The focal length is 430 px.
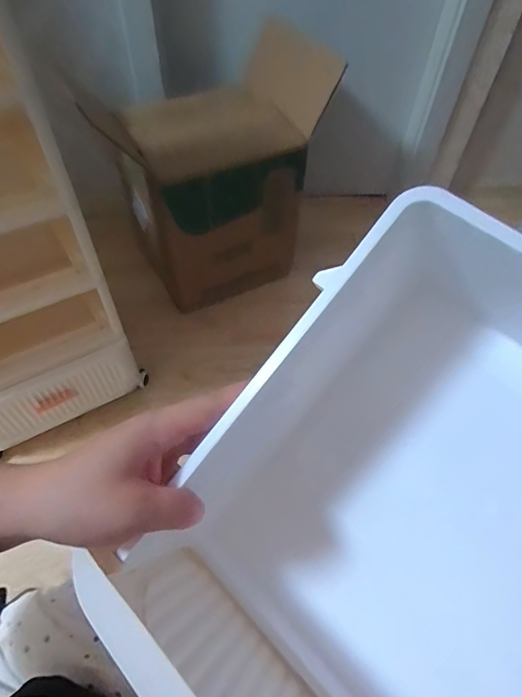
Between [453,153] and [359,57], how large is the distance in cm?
41.6

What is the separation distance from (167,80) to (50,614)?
142.2 centimetres

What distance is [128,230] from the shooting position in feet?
4.482

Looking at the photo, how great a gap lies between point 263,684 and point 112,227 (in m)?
1.318

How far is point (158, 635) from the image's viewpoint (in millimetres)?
246

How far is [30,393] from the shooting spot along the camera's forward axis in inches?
31.86

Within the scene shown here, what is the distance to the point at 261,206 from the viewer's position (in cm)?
106.4

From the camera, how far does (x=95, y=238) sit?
135.5 cm

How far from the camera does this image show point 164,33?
47.67 inches

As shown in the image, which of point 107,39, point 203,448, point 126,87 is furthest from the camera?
point 126,87

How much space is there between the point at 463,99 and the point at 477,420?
4.084 feet

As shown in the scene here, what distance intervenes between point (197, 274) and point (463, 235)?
936 mm

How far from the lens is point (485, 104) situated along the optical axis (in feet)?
4.073

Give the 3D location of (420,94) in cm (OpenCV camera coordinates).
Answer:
(46.8, -74.3, 126.3)

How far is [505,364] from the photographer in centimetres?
29.7

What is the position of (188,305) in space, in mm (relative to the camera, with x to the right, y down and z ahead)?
(-199, -117, 1172)

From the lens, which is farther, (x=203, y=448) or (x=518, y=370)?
(x=518, y=370)

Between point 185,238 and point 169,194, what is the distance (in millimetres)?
146

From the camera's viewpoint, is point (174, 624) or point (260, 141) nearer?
point (174, 624)

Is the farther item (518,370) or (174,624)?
(518,370)

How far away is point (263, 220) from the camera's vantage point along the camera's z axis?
109.5 centimetres

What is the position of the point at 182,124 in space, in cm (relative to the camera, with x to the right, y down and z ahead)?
(-19.6, -55.4, 106.7)

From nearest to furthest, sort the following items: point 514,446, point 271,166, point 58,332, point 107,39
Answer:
point 514,446 < point 58,332 < point 271,166 < point 107,39
